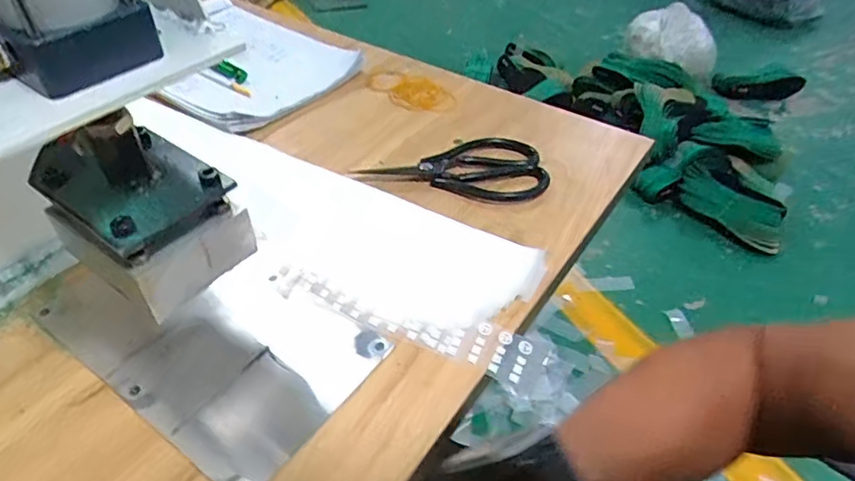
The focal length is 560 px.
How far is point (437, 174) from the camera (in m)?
0.525
